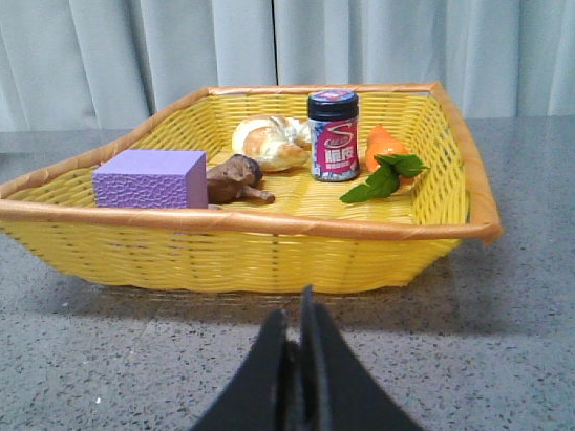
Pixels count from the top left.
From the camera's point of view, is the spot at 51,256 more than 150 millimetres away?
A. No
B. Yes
B. Yes
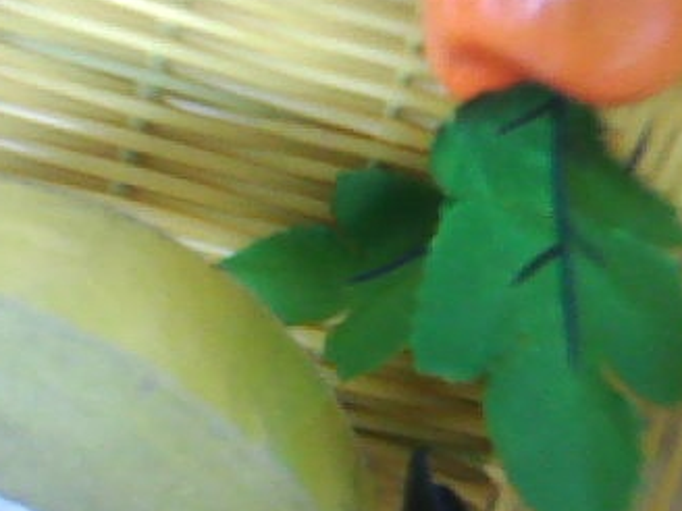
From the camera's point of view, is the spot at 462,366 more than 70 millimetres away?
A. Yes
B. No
A. Yes
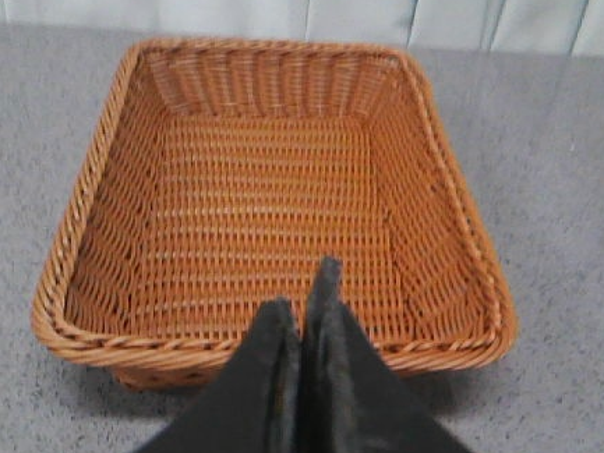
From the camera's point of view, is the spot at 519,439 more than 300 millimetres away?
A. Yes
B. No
A. Yes
